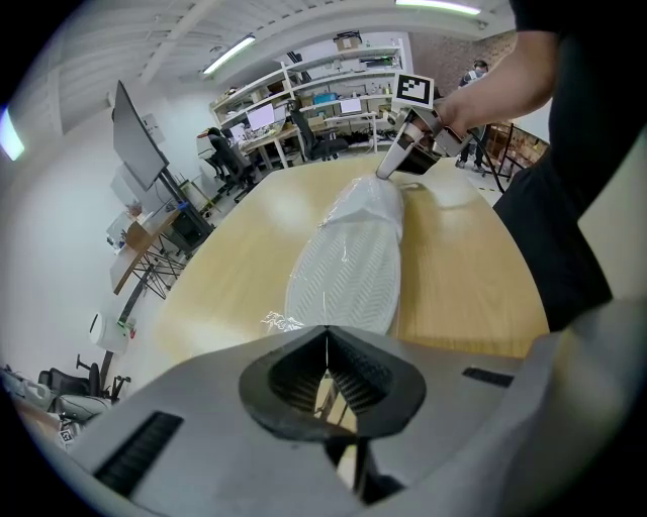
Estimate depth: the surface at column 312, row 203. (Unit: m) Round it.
Estimated at 0.31 m.
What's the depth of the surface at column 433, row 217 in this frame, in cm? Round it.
The camera is 21 cm from the surface at column 433, row 217.
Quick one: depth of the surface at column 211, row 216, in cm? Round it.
I'd estimate 235 cm.
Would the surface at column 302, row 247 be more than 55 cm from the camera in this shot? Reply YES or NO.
NO.
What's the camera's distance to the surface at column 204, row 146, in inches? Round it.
57 in.
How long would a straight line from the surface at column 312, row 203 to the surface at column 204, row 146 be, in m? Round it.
That's roughly 2.29 m.
